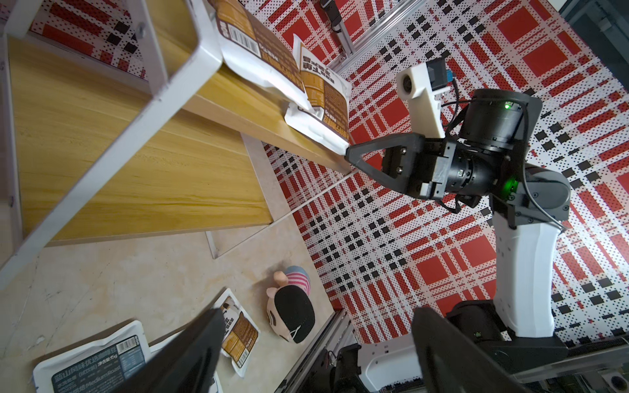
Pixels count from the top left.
Camera-frame coordinates of the small plush doll (x right, y down, z forward), in centimetres? -> (-6.0, 22.5, 47.2)
Write the position of the white pouch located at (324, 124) relative to the camera as x, y, z, in centimetres, using the axes x right, y down, z forward. -> (0.7, -6.6, 22.4)
